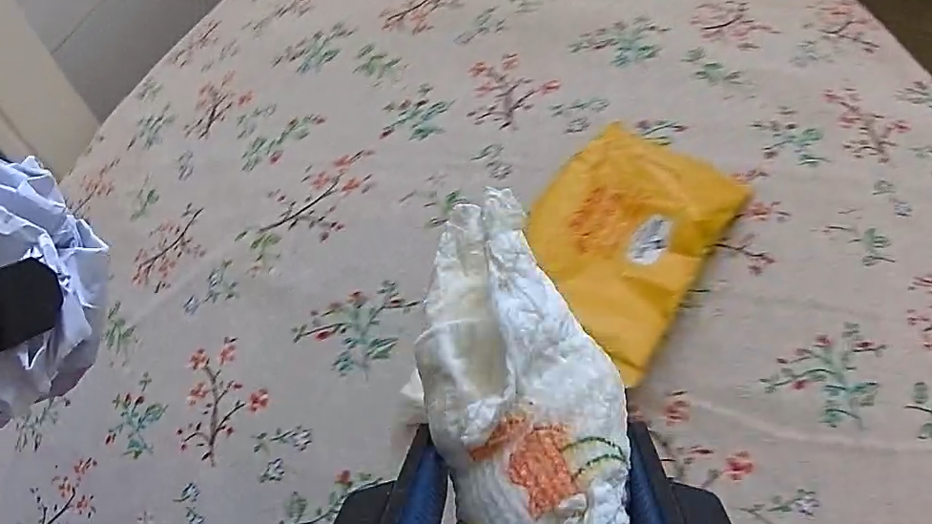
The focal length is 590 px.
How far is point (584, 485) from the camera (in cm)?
9.7
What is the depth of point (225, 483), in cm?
21.9
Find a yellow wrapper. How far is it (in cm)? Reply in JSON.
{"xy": [631, 216], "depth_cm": 24.2}
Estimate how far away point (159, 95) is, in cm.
35.7
